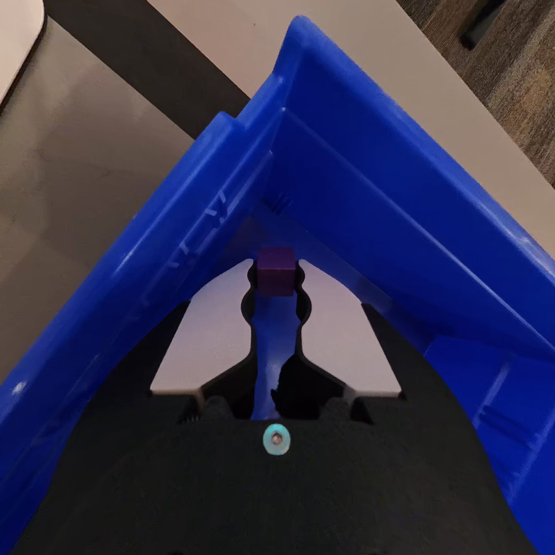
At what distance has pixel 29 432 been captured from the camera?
6.5cm

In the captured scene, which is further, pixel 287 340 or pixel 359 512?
pixel 287 340

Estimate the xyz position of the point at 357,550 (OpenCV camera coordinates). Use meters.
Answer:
(0.013, 0.043, 0.037)

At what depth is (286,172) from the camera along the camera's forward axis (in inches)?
4.80

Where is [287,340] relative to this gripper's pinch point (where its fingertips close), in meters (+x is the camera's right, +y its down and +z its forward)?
(0.008, 0.054, 0.026)

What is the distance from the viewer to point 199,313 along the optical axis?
0.088 metres

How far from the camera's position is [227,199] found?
9.5cm

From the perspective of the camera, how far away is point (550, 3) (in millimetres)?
1145

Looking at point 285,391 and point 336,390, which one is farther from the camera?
point 285,391

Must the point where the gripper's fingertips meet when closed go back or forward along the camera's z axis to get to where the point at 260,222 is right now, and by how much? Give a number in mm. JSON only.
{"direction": "forward", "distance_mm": 19}

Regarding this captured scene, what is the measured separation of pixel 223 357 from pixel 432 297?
0.139 meters

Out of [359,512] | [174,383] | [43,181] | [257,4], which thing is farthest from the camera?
[257,4]

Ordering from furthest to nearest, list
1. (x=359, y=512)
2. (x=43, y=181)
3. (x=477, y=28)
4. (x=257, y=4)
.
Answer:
(x=477, y=28) > (x=257, y=4) > (x=43, y=181) > (x=359, y=512)

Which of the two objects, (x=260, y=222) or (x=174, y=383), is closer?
(x=174, y=383)

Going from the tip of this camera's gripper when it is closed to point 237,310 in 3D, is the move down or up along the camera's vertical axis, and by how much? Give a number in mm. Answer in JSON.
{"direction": "down", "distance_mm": 21}

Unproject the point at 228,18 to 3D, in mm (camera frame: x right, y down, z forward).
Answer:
(-33, -173, 155)

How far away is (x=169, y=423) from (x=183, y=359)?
0.019 m

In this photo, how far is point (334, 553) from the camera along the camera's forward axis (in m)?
0.036

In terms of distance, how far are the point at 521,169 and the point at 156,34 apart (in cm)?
31.2

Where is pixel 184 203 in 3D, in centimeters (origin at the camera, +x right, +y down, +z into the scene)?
(-2.6, -2.0, 6.5)

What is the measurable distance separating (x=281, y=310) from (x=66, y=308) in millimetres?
127

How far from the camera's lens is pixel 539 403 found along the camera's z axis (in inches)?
5.06

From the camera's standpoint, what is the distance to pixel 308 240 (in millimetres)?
171

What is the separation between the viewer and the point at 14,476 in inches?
2.88

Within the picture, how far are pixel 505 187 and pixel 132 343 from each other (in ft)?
1.013

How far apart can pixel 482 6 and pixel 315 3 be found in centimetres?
164.2

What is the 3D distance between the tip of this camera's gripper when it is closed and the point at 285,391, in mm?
96
